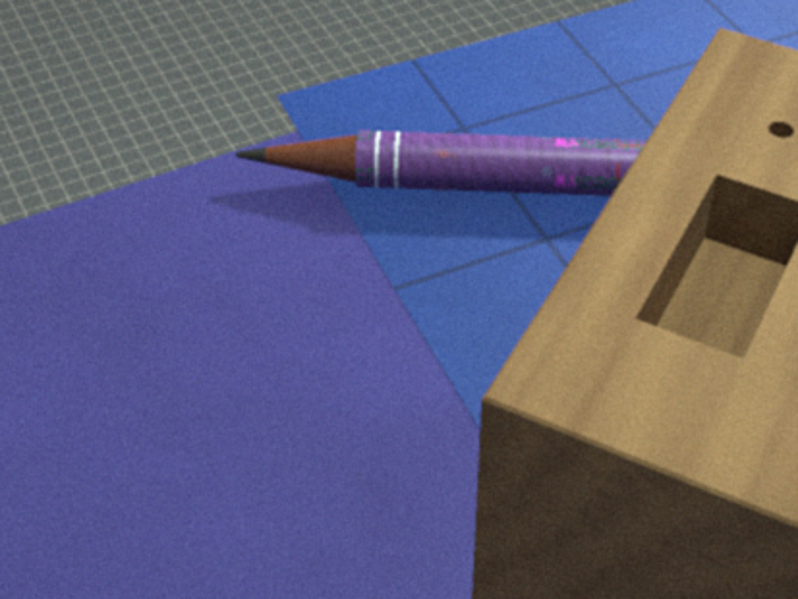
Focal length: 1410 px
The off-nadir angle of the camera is 44°.
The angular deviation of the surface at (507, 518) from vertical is 0°.
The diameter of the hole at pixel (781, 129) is 5 mm.
